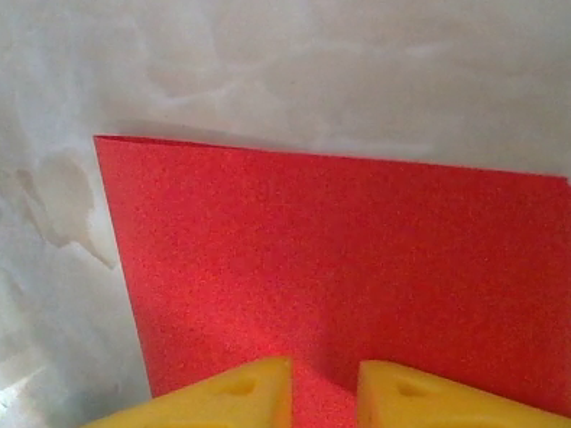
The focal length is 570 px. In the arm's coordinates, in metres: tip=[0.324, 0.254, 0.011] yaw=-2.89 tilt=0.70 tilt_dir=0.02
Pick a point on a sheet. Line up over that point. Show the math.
Sheet: at (349, 252)
Where the gripper would land: (344, 380)
Offset right in the image ≈ 0.001 m
Offset up in the image ≈ 0.024 m
Image right, in the arm's axes = (cos(yaw), sin(yaw)) = (cos(-2.89), sin(-2.89)) = (-0.969, -0.249)
Image up, in the arm's axes = (-sin(yaw), cos(yaw)) = (0.249, -0.969)
Move = offset right × image right + offset up × image up = 0.001 × (-0.969, -0.249) + 0.024 × (0.249, -0.969) = (0.005, -0.024) m
Target = tip + move = (0.324, 0.254) + (0.005, -0.024) = (0.329, 0.230) m
Distance to move = √(0.005² + (-0.024)²) = 0.025 m
Lined up already (within 0.02 m)? 0.025 ≥ 0.02, so no
